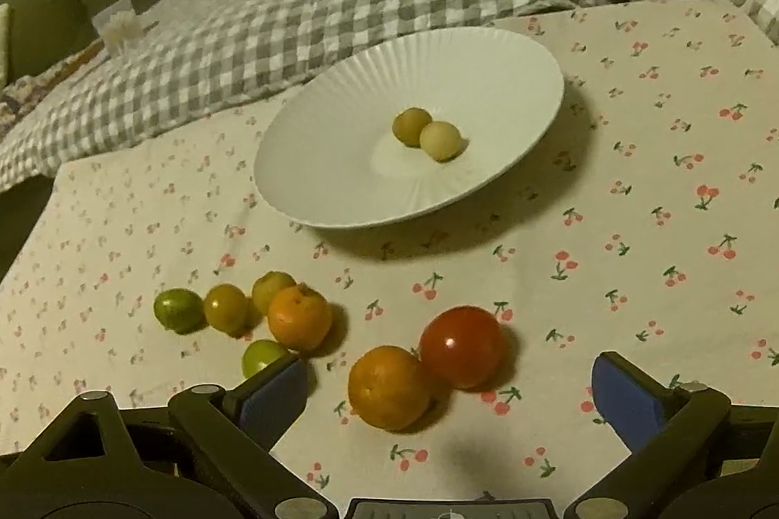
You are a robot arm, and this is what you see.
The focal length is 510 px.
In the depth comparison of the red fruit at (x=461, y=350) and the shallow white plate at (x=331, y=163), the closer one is the red fruit.
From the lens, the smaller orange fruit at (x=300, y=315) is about 25.3 cm away.
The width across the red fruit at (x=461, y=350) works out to 3.6 cm.
